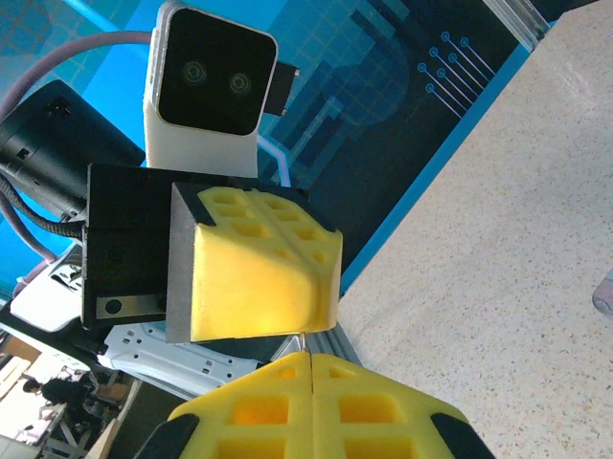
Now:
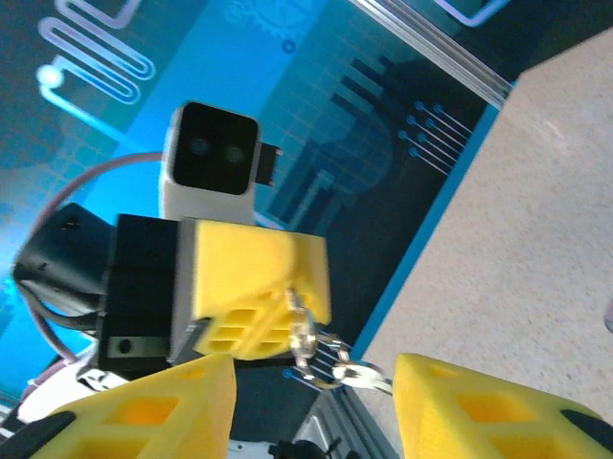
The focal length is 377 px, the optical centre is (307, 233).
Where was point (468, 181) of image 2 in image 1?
[481, 128]
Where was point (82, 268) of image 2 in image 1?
moved
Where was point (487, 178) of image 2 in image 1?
[501, 128]
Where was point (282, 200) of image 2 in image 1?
[286, 124]
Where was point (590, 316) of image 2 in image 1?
[575, 284]
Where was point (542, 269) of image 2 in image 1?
[539, 231]
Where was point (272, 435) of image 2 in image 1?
[259, 350]
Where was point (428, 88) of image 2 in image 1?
[458, 17]
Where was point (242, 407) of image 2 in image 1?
hidden
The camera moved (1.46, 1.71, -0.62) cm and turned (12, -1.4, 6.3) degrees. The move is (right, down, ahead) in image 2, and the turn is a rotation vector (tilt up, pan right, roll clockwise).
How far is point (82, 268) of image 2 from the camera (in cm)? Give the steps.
Same point in image 1: it moved, so can't triangulate
Depth ≈ 21.6 cm
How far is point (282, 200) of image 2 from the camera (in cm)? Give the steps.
Same point in image 1: (286, 124)
Lens distortion: small
With the camera's turn undone = (286, 124) rotated by (-12, 1.4, -6.3) degrees = (289, 208)
Parallax in y = 208 − 200 = 8 px, too small to triangulate
Depth ≈ 76.1 cm
